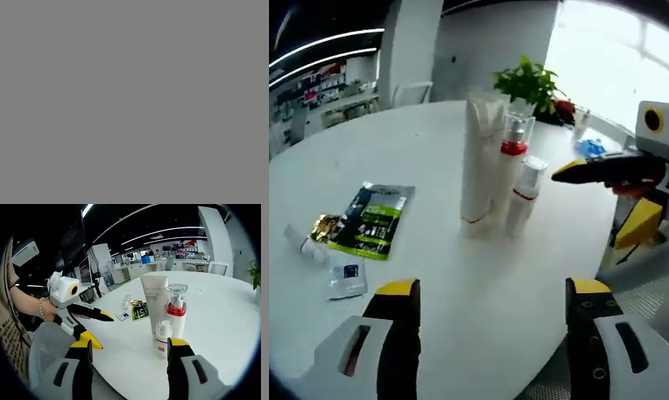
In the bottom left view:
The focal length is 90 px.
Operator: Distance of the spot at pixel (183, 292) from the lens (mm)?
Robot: 119 mm
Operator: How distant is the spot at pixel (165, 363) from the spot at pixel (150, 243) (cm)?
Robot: 613.2 cm
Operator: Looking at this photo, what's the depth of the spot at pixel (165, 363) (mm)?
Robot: 157 mm
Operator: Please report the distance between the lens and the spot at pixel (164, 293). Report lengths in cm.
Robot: 15.3 cm
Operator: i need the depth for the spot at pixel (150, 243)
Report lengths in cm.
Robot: 461.6 cm
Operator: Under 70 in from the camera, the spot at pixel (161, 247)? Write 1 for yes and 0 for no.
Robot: 0
